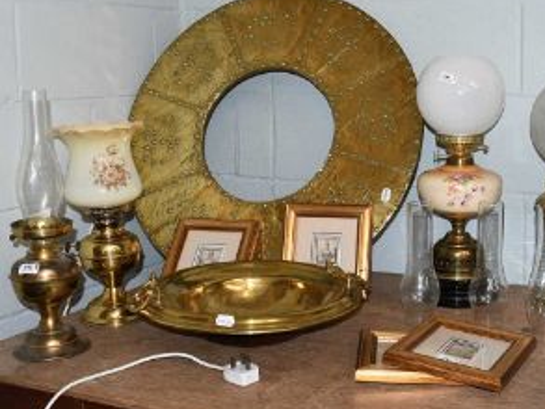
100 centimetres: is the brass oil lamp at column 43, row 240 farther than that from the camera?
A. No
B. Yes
B
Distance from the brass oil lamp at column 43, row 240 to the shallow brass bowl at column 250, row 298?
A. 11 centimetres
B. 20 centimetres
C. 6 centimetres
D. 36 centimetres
D
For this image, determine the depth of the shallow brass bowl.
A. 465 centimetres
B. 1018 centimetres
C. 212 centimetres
C
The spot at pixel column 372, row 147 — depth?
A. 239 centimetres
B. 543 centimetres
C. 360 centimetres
A
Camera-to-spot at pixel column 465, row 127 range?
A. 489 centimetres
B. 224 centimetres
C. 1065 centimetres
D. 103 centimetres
B
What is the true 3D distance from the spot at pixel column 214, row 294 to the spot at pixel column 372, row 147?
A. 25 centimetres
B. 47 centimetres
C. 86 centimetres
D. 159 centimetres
B
